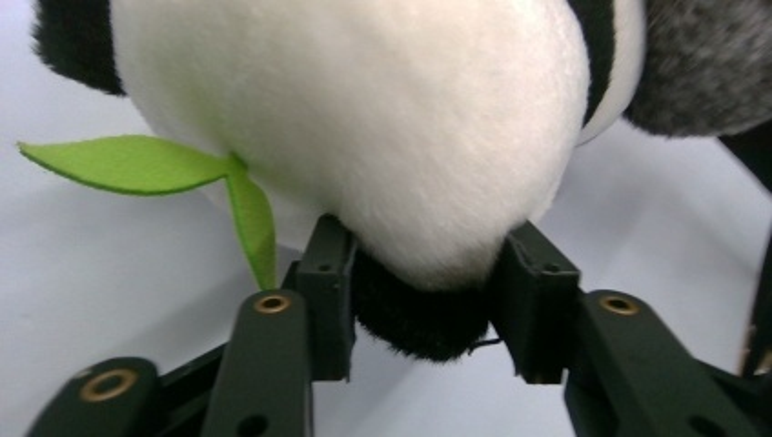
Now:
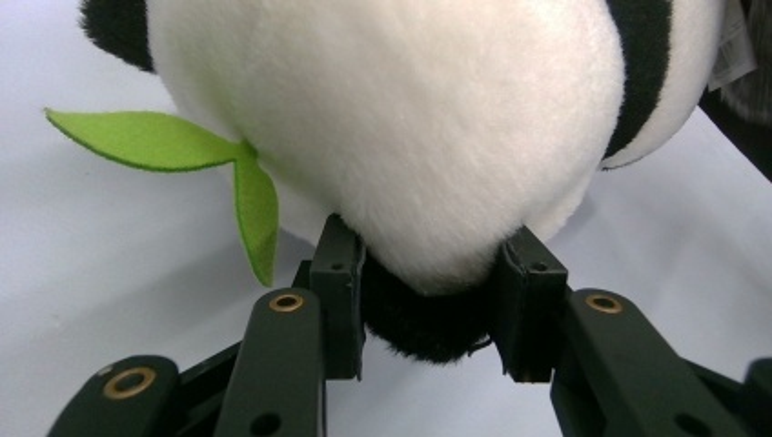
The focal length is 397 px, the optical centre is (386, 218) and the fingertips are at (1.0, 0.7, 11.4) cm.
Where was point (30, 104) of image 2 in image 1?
[5, 141]
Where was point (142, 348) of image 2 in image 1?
[124, 350]
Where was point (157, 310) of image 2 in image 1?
[138, 315]
